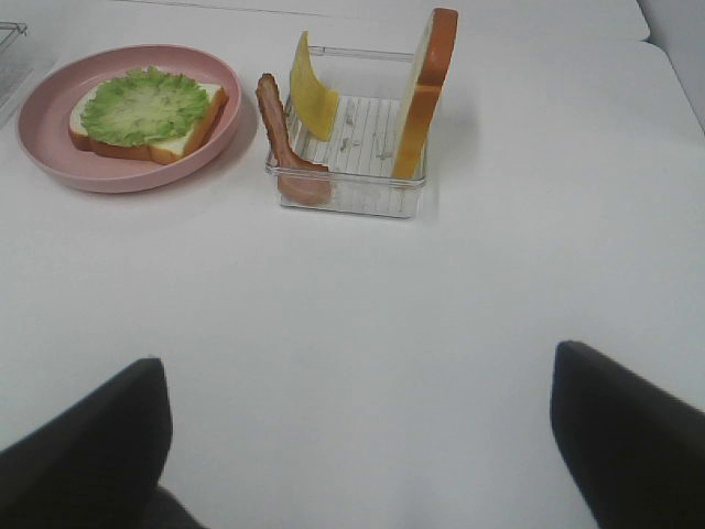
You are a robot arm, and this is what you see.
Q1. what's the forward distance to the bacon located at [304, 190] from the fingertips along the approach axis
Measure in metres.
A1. about 0.348m

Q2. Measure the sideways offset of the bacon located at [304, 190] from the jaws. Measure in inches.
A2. 1.3in to the left

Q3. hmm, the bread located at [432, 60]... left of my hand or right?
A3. right

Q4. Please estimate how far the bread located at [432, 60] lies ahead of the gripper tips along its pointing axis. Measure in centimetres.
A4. about 33.4cm

